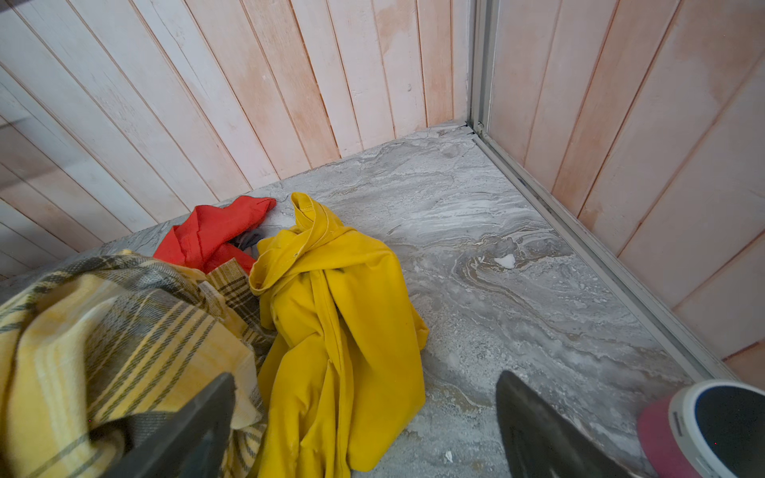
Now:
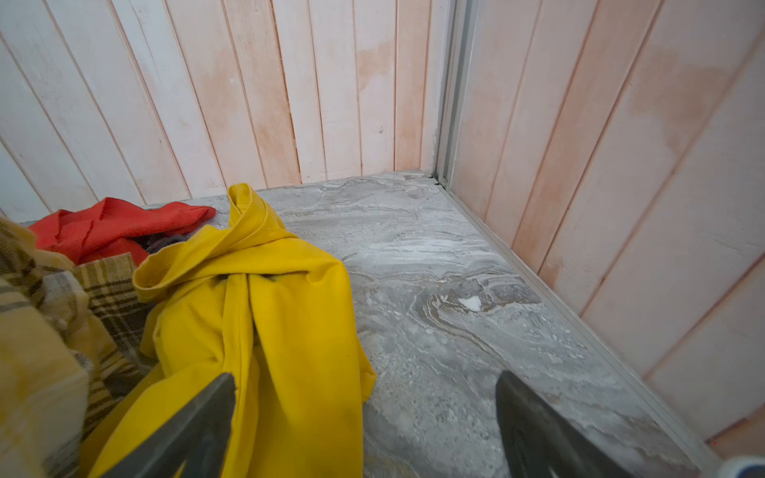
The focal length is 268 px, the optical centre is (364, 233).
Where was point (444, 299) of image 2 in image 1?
[481, 260]
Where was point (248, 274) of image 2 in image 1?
[323, 269]
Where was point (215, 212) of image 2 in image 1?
[275, 201]
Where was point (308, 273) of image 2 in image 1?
[367, 262]
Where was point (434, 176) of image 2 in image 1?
[469, 123]
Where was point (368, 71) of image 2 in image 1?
[389, 31]
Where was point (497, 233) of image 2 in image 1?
[537, 178]
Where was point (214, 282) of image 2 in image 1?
[301, 277]
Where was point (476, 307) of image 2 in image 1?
[510, 265]
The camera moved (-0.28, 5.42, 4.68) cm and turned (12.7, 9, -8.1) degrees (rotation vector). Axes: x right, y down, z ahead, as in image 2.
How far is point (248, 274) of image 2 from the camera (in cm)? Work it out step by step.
In image 1: (323, 269)
Lens distortion: small
Without the rotation = (323, 269) rotated by (-12.7, -9, 8.1) degrees = (265, 325)
Parallax in y = 325 − 274 = 51 px
Pixels from centre = 325 − 233 = 92 px
Depth = (focal length × move down − pixels from centre × move ahead) / parallax = (268 × 5.42 − 92 × 4.68) / 51 = (1452.56 − 430.56) / 51 = 1022 / 51 = 20.0 cm
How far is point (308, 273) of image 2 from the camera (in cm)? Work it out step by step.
In image 1: (367, 262)
Lens distortion: small
Without the rotation = (367, 262) rotated by (-12.7, -9, 8.1) degrees = (315, 322)
Parallax in y = 322 − 273 = 49 px
Pixels from centre = 322 − 233 = 89 px
Depth = (focal length × move down − pixels from centre × move ahead) / parallax = (268 × 5.42 − 89 × 4.68) / 49 = (1452.56 − 416.52) / 49 = 1036.04 / 49 = 21.1 cm
